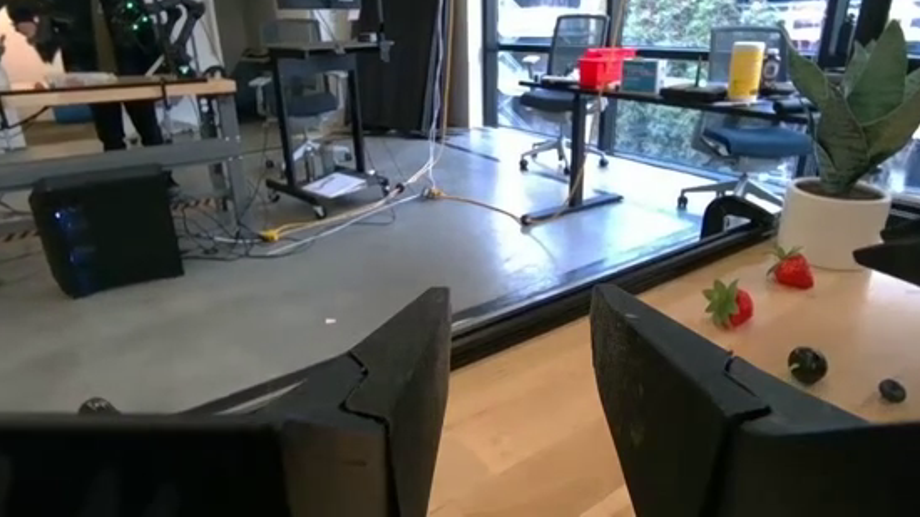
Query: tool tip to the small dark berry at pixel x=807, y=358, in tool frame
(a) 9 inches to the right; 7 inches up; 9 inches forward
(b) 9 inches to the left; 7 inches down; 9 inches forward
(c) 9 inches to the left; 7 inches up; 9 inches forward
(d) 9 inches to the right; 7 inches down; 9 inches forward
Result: d
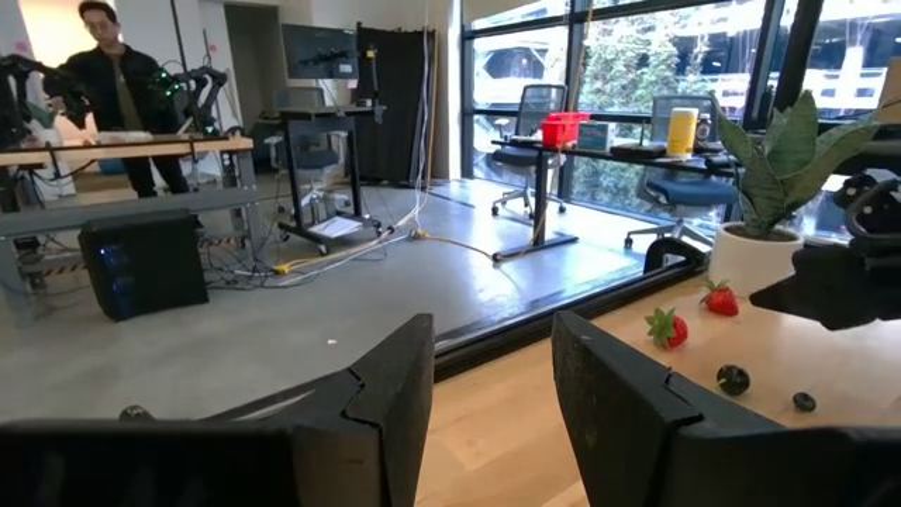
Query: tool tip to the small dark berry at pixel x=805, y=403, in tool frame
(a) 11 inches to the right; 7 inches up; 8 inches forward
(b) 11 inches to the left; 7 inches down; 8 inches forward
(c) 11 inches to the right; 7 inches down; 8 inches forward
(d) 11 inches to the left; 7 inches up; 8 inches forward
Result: c
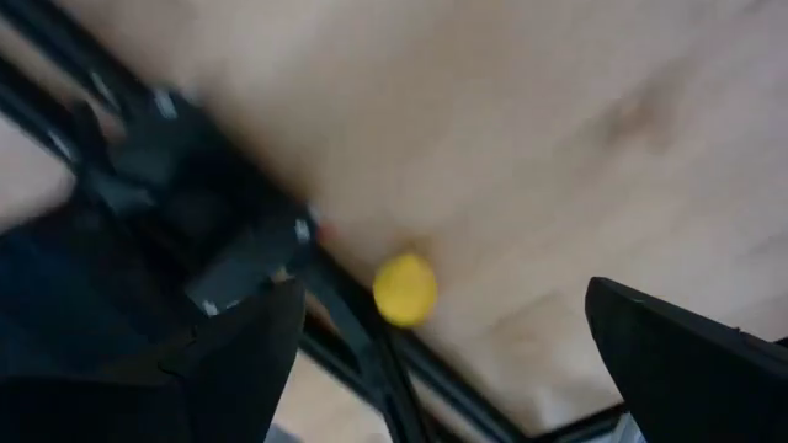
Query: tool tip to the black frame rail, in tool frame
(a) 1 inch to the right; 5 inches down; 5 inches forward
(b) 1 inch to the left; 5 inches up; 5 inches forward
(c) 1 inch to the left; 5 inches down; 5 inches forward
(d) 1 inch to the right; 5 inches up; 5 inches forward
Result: c
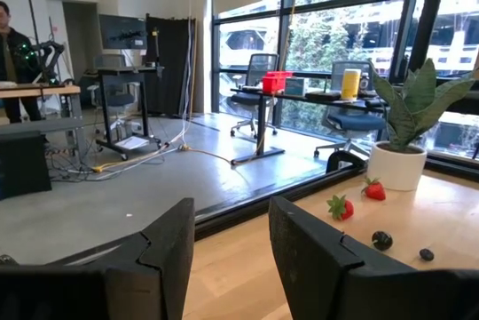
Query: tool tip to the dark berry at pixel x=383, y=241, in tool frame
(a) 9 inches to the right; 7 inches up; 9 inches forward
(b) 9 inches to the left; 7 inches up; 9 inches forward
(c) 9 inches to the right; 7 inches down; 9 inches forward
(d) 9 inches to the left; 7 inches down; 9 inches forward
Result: c
